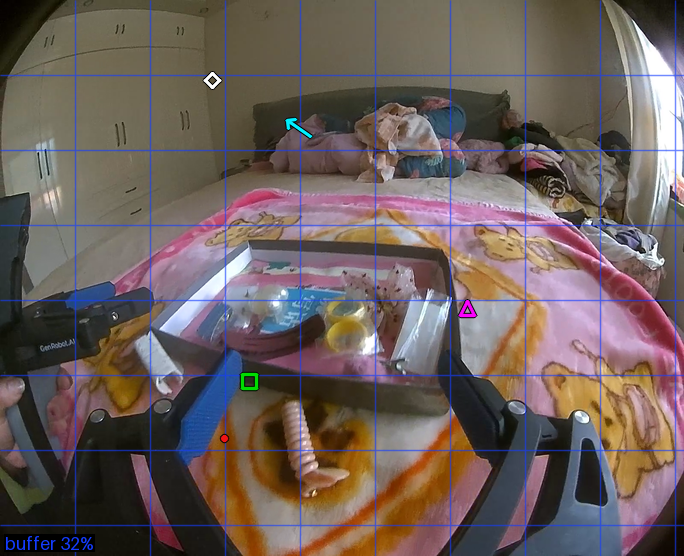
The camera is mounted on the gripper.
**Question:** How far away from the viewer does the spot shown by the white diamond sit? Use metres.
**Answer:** The depth is 2.02 meters.

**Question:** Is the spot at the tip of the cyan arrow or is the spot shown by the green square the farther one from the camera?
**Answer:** The spot at the tip of the cyan arrow is the more distant one.

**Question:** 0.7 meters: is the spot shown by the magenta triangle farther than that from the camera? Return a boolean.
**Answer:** False

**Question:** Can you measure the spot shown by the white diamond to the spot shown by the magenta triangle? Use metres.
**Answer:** Estimated: 3.25 meters.

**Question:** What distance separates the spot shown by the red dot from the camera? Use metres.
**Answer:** Roughly 0.16 meters from the viewpoint.

